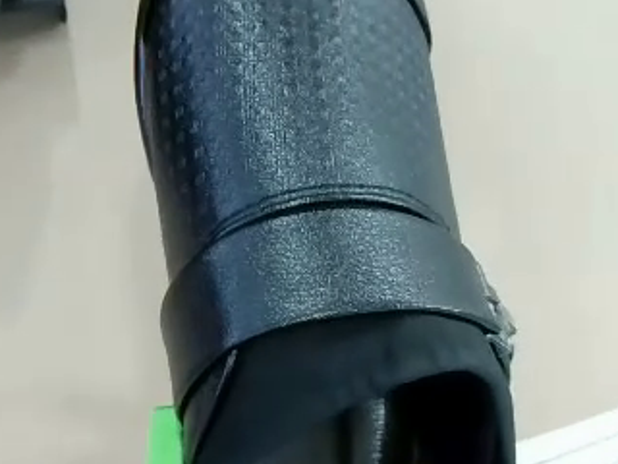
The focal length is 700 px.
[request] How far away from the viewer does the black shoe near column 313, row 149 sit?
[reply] Somewhere near 5.0in.
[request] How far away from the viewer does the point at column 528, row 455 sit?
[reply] Somewhere near 25.9in.
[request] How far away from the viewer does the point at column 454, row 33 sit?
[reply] Somewhere near 23.2in.
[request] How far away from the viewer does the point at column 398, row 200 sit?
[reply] Somewhere near 5.1in.
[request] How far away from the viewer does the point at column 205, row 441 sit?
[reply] Somewhere near 4.3in.
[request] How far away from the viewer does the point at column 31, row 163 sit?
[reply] Somewhere near 17.6in.
